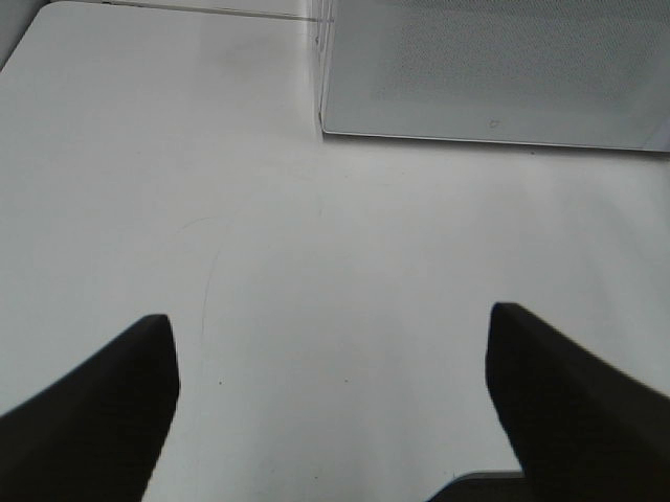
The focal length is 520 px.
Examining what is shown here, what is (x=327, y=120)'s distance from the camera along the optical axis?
1.709ft

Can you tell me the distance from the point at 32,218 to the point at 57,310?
4.07 inches

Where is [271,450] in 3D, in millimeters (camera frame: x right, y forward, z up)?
(-39, 333, -143)

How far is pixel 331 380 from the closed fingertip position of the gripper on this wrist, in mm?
260

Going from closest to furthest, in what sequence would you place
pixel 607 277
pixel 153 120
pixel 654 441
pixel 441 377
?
pixel 654 441 → pixel 441 377 → pixel 607 277 → pixel 153 120

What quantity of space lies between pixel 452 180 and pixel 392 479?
0.29 metres

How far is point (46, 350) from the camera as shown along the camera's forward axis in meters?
0.37

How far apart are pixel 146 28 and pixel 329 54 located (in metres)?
0.31

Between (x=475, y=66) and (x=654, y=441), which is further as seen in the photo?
(x=475, y=66)

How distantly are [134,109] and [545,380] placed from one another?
1.794 feet

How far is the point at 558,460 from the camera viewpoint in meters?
0.09

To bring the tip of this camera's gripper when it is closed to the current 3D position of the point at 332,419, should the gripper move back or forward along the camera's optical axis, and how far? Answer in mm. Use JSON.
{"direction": "forward", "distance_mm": 230}

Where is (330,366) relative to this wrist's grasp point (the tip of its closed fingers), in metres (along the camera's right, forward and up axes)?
(-0.002, 0.255, -0.069)

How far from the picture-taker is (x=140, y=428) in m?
0.10

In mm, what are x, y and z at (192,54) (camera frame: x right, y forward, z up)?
(-171, 632, 211)

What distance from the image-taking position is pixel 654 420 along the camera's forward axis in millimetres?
72

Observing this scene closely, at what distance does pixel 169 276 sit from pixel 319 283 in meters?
0.12

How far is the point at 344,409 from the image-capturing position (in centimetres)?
35.6

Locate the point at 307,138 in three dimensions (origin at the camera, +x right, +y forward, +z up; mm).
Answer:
(-27, 546, 95)

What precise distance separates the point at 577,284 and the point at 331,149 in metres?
0.26

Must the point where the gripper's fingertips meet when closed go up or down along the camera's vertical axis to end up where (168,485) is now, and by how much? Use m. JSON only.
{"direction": "down", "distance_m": 0.123}

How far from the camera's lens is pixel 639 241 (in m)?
0.48

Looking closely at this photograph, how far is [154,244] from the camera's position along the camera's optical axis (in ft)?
1.43

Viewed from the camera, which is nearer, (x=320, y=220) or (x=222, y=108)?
(x=320, y=220)

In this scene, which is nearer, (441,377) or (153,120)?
(441,377)

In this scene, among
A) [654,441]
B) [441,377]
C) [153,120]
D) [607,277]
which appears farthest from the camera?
[153,120]

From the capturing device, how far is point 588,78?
48.6 cm
